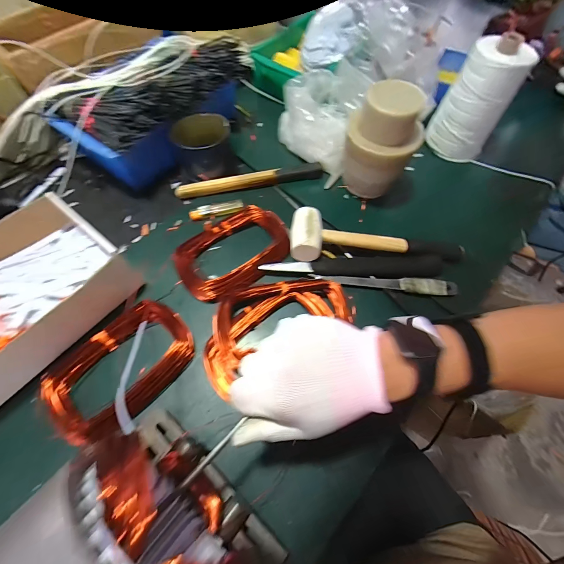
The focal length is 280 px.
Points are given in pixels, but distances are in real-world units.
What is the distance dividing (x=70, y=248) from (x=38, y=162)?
0.812 ft

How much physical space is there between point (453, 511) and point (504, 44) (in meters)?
0.73

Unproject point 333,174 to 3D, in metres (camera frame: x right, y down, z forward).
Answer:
(0.097, -0.201, 0.521)

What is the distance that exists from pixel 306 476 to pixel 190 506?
0.13 m

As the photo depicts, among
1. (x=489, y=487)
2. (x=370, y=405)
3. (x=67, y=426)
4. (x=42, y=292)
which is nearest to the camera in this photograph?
(x=370, y=405)

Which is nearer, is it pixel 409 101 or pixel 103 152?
pixel 409 101

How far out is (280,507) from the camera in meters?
0.30

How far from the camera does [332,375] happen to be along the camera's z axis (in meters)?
0.23

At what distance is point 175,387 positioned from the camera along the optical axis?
1.162 feet

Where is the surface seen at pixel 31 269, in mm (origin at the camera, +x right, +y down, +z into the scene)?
(-352, -18, 393)

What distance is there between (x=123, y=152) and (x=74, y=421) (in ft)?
1.24

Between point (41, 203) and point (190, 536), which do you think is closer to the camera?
point (190, 536)

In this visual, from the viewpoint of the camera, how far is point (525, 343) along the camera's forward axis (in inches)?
12.06

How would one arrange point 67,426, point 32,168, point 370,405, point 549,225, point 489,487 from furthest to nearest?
point 489,487 → point 549,225 → point 32,168 → point 67,426 → point 370,405

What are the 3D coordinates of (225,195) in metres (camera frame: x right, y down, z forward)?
(-0.103, -0.156, 0.507)

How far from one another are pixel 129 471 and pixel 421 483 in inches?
18.80

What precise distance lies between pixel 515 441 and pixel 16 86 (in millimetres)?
1699

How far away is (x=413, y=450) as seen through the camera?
1.584ft

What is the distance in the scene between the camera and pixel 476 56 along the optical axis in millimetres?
444

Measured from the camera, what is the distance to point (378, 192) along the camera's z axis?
0.46 meters

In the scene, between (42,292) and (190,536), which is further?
(42,292)

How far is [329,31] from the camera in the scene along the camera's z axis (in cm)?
56.9

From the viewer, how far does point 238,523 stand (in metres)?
0.27
